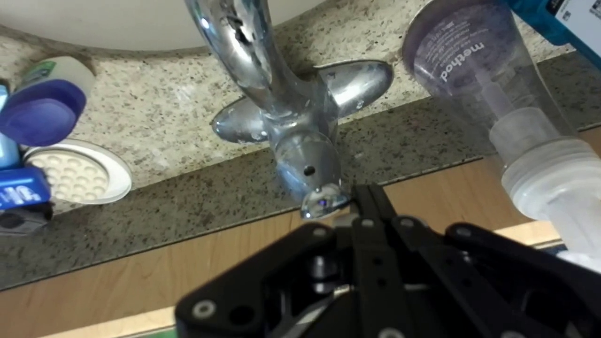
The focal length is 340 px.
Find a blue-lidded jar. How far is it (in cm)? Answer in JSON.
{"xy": [44, 106], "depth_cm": 21.0}
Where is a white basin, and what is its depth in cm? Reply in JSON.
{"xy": [130, 25], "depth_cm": 25.3}
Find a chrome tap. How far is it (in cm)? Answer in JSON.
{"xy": [288, 111], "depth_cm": 22.3}
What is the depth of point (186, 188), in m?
0.337
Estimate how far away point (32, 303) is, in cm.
31.7
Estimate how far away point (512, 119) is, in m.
0.196
